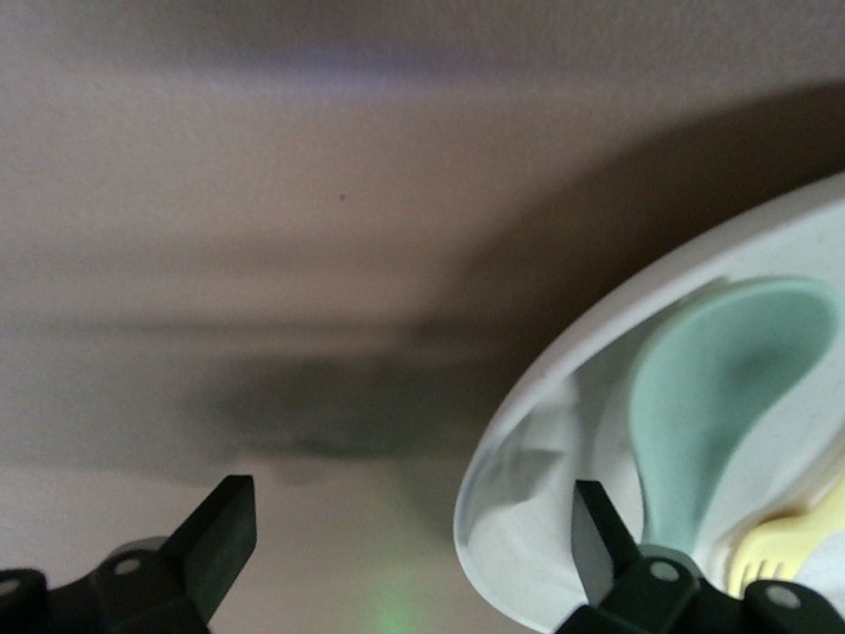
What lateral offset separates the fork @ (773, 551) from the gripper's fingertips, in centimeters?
Right: 11.6 centimeters
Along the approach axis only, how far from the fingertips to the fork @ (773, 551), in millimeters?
8 millimeters
